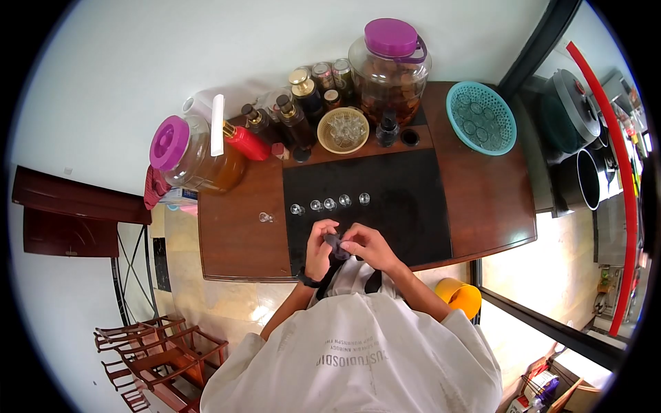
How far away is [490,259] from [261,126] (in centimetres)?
172.3

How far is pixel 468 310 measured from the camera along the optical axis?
97.7 centimetres

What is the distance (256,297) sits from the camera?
1431 millimetres

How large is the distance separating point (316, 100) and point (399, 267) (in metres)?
0.565

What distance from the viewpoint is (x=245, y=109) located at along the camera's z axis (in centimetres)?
50.6

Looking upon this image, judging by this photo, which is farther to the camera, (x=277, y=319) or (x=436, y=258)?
(x=436, y=258)

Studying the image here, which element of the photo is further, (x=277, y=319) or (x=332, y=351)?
(x=277, y=319)

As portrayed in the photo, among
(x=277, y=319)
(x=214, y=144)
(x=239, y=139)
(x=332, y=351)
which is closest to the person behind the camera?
(x=332, y=351)

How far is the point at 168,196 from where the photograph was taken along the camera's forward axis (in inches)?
29.12

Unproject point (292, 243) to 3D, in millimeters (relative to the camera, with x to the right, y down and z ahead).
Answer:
(-135, 127, 693)

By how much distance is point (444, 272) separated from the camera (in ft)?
4.124

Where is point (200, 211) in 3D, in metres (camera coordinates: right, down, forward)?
(-0.549, 0.023, 0.761)

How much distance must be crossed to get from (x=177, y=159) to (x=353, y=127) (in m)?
0.554

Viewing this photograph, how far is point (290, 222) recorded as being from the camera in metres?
0.704

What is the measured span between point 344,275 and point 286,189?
1.269ft

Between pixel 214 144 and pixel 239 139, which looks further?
pixel 239 139

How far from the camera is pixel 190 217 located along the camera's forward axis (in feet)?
5.058

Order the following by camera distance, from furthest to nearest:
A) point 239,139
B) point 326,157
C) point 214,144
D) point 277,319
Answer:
point 326,157 → point 239,139 → point 214,144 → point 277,319

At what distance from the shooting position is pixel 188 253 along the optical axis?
1.531m

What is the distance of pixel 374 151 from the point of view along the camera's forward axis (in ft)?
2.272

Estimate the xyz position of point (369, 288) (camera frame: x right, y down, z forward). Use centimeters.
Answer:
(7.5, 17.0, 40.8)

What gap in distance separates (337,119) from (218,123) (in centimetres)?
37.2

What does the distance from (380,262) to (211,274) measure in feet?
2.265
